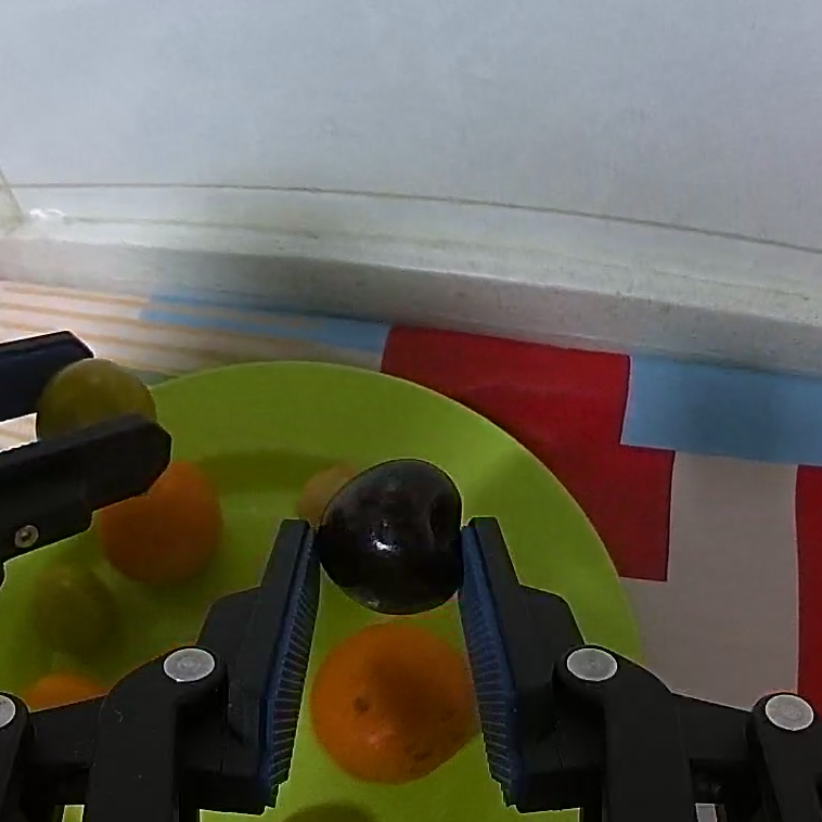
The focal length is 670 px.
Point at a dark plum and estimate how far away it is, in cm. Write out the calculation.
Pixel: (392, 525)
Edge pixels: (387, 462), (389, 614)
Size in the image = √((389 - 387)² + (614 - 462)²) = 152 px
Actual size ≈ 2.7 cm
Depth = focal length · actual size / size in the image = 670 · 2.7 / 152 = 11.9 cm
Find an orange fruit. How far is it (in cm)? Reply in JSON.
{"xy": [392, 696], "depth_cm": 13.7}
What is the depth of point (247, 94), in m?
0.20
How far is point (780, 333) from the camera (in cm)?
19.5
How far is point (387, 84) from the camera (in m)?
0.19
